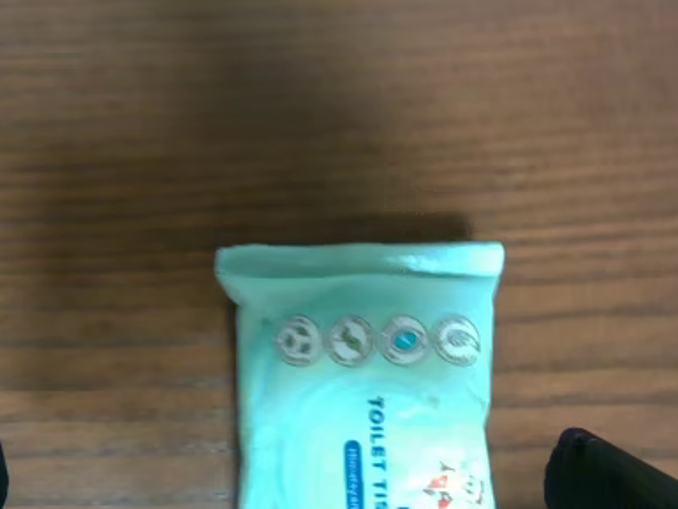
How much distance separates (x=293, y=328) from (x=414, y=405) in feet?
0.13

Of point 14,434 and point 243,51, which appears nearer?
point 14,434

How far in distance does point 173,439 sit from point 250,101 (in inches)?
4.40

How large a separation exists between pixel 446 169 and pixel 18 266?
0.471 ft

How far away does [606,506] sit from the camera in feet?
0.28

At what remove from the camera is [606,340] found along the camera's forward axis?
20.5 centimetres

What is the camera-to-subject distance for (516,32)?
0.710ft

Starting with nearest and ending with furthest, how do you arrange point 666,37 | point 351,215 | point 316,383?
point 316,383 → point 351,215 → point 666,37

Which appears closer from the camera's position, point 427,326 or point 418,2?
point 427,326

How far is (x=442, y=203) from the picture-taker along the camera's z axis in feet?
0.66

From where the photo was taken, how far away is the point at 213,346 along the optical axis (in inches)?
6.89

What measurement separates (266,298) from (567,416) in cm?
10.9

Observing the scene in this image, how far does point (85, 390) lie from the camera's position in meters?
0.16

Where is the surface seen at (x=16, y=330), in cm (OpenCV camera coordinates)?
(-9.8, 2.3, 16.3)

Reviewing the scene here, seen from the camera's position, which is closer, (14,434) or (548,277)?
(14,434)

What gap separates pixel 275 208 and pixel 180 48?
0.06 m

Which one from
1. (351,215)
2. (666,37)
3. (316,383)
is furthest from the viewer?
(666,37)

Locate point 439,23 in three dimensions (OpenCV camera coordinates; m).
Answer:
(0.035, -0.083, 0.210)

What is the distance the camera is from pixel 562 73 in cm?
21.8

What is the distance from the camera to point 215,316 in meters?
0.18

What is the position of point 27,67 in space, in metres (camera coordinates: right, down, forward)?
(-0.101, -0.061, 0.175)

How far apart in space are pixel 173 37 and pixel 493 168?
11.9cm

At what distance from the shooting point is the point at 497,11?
0.22 metres
